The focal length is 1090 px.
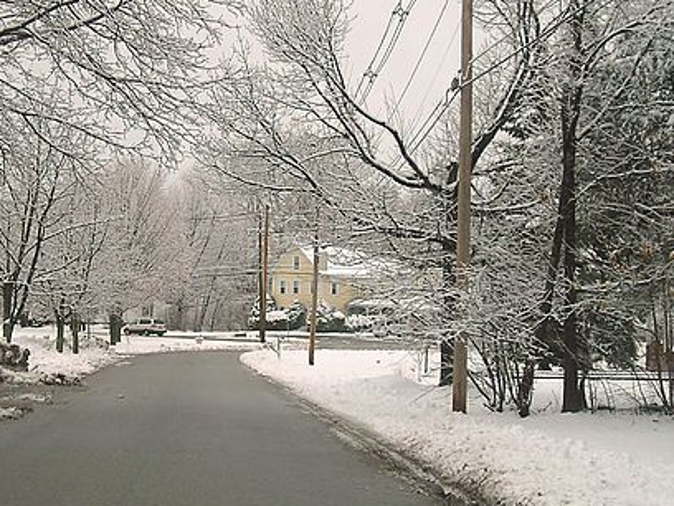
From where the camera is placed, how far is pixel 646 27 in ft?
57.6

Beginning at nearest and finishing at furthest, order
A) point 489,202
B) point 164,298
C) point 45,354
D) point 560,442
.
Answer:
point 560,442 → point 489,202 → point 45,354 → point 164,298

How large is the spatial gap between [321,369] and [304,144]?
15.1 m

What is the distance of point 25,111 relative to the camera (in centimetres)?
1458

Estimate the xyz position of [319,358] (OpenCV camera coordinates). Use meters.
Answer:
(-0.74, 4.30, 45.36)

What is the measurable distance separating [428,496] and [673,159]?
8.21 meters

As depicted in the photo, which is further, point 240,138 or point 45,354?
point 45,354

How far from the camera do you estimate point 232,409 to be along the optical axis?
2133 centimetres

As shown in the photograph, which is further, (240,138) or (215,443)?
(240,138)

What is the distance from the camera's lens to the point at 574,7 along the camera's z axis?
18272mm

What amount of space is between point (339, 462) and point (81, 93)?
621 centimetres

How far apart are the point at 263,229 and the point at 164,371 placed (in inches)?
644

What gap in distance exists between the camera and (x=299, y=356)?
4604 cm

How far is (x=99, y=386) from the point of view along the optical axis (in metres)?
27.9

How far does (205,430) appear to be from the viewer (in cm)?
1686

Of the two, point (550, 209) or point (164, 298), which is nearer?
point (550, 209)

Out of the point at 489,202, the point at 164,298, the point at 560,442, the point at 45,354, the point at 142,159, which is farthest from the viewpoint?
the point at 164,298

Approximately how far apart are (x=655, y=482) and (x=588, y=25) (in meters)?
10.1

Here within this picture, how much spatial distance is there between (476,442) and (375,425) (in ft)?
15.4

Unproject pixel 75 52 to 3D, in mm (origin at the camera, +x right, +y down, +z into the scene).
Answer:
(-3597, -2753, 14671)

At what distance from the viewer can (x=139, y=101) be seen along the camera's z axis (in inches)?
600

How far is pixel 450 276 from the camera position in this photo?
1828 cm

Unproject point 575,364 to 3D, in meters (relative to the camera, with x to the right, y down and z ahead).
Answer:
(3.97, 1.85, 18.65)
